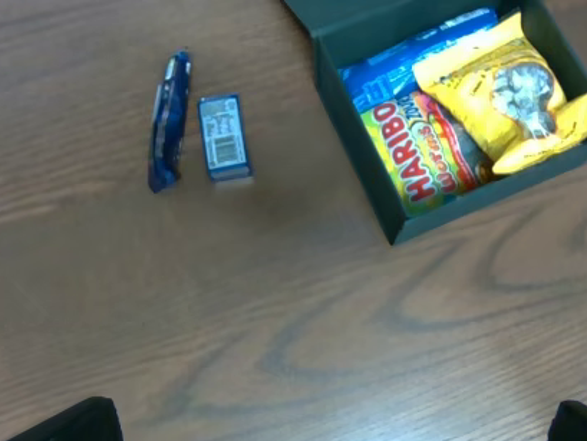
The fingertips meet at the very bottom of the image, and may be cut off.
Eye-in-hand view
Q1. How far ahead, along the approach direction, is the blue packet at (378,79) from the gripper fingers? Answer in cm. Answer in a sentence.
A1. For the fingertips to be even with the blue packet at (378,79), the arm must advance 38.9 cm.

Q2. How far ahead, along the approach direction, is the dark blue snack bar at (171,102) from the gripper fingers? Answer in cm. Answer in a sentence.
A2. For the fingertips to be even with the dark blue snack bar at (171,102), the arm must advance 38.9 cm.

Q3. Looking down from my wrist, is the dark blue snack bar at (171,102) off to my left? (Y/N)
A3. Y.

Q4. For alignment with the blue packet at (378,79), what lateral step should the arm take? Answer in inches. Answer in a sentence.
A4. The left/right gap between the gripper fingers and the blue packet at (378,79) measures 1.8 in to the right.

